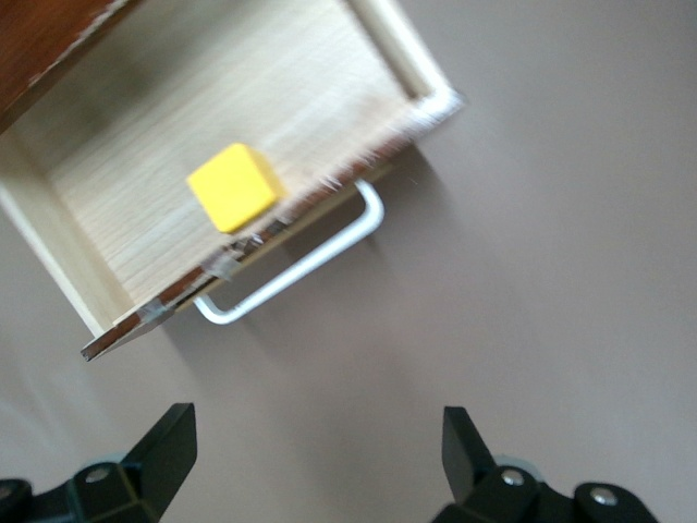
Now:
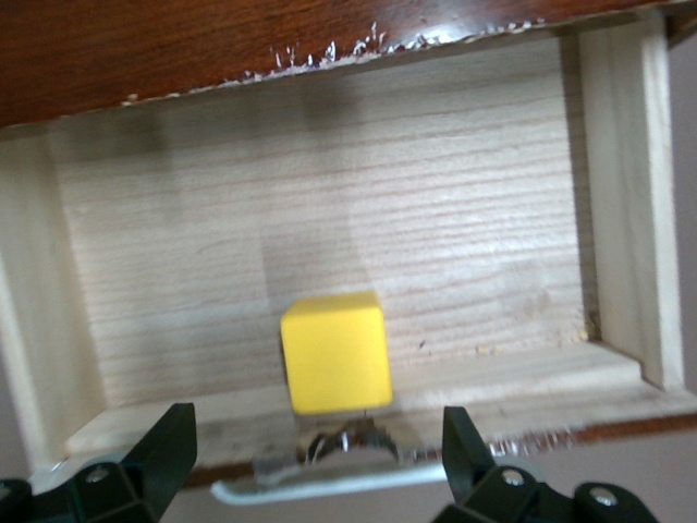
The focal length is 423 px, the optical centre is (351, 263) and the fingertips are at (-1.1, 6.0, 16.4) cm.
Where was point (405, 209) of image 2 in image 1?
[254, 90]
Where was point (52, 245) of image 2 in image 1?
[60, 216]
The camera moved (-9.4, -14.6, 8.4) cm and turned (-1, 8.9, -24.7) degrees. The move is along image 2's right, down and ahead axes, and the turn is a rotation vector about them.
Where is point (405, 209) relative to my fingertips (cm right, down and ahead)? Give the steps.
In image 1: (254, 90)
Lens distortion: small
Corrected for the turn = (254, 90) rotated by (1, -8.9, 24.7) degrees = (271, 35)
Parallax in y = 35 - 209 = -174 px
Pixels from centre = 35 - 263 = -228 px
Depth = (focal length * move down - pixels from centre * move ahead) / parallax = (423 * (-14.6) - (-228) * 8.4) / (-174) = (-6175.8 - (-1915.2)) / (-174) = -4260.6 / (-174) = 24.5 cm
Right of the camera = (x - centre x) * depth / focal length = (405 - 351) * 24.5 / 423 = 3.1 cm
Down from the camera = (y - centre y) * depth / focal length = (209 - 263) * 24.5 / 423 = -3.1 cm
From the fingertips = (right, down, depth) - fingertips = (3.1, -3.1, 24.5) - (-1.1, 6.0, 16.4) = (4.2, -9.1, 8.1) cm
Between the fingers? no
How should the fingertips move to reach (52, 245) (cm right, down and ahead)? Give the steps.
In image 1: (60, 216)
Lens distortion: small
Corrected for the turn = (60, 216) rotated by (1, -8.9, 24.7) degrees = (8, 54)
Parallax in y = 54 - 245 = -191 px
Pixels from centre = 54 - 263 = -209 px
Depth = (focal length * move down - pixels from centre * move ahead) / parallax = (423 * (-14.6) - (-209) * 8.4) / (-191) = (-6175.8 - (-1755.6)) / (-191) = -4420.2 / (-191) = 23.1 cm
Right of the camera: about -16.5 cm
Down from the camera: about -1.0 cm
From the fingertips = (right, down, depth) - fingertips = (-16.5, -1.0, 23.1) - (-1.1, 6.0, 16.4) = (-15.4, -7.0, 6.7) cm
Between the fingers? no
